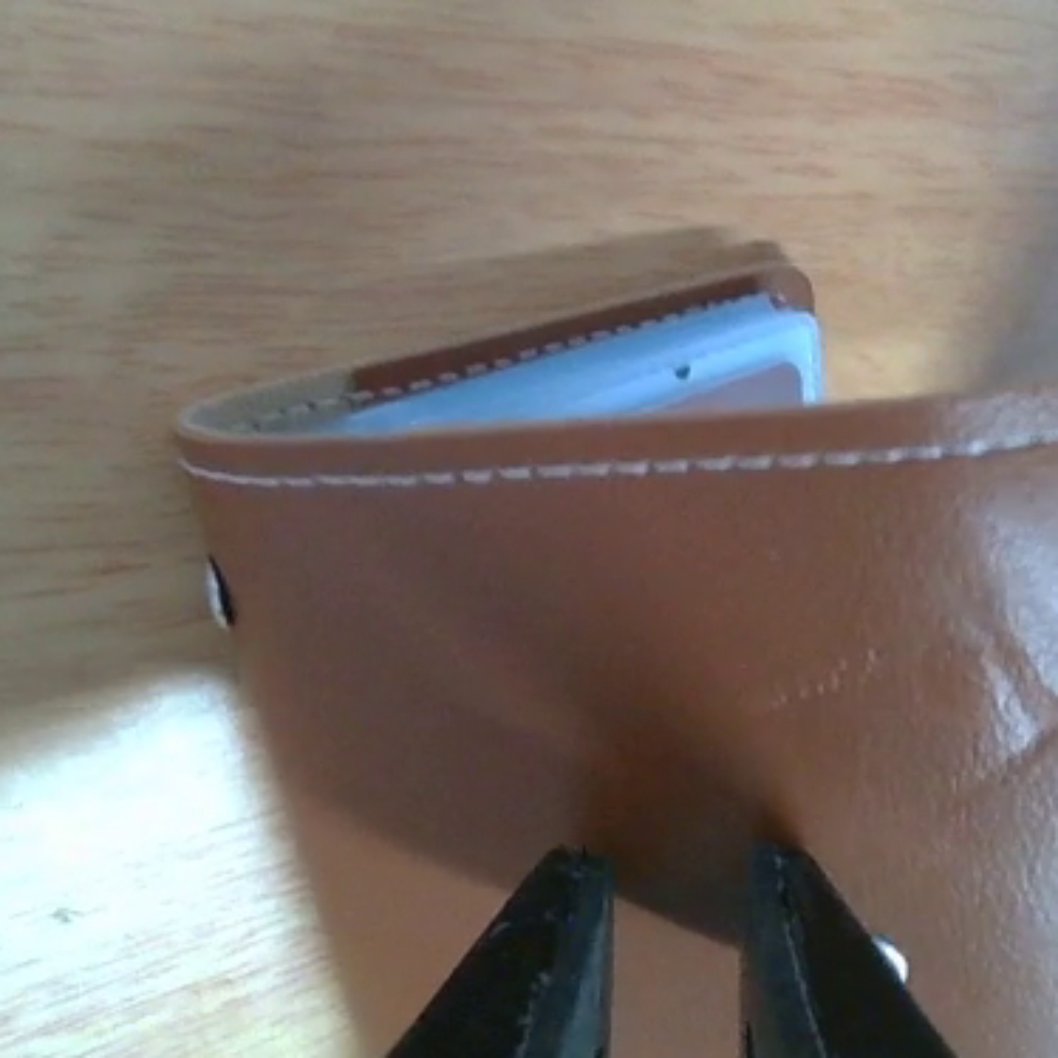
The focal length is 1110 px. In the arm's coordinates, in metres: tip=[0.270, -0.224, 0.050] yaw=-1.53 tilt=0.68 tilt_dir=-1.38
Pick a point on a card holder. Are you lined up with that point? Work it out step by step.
Card holder: pixel (858, 632)
Where the gripper would land if lowered vertically: (665, 900)
Gap right in the image ≈ 0.010 m
Gap up in the image ≈ 0.027 m
Image right, in the arm's axes = (cos(yaw), sin(yaw)) = (cos(-1.53), sin(-1.53)) = (0.041, -0.999)
Image up, in the arm's axes = (-sin(yaw), cos(yaw)) = (0.999, 0.041)
Move = gap right × image right + gap up × image up = 0.010 × (0.041, -0.999) + 0.027 × (0.999, 0.041) = (0.027, -0.009) m
New position = tip + move = (0.270, -0.224) + (0.027, -0.009) = (0.297, -0.233) m
Length of the move = √(0.027² + (-0.009)²) = 0.028 m
Lined up (within 0.02 m)? 0.028 ≥ 0.02, so no
